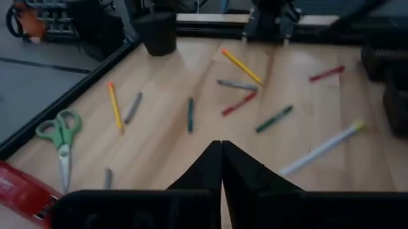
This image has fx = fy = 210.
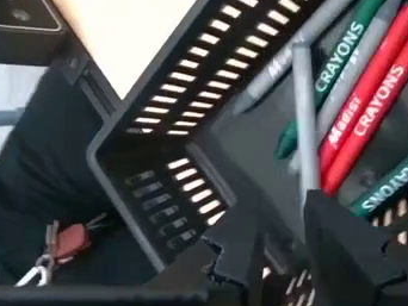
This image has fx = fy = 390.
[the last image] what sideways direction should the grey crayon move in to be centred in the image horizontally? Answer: Left
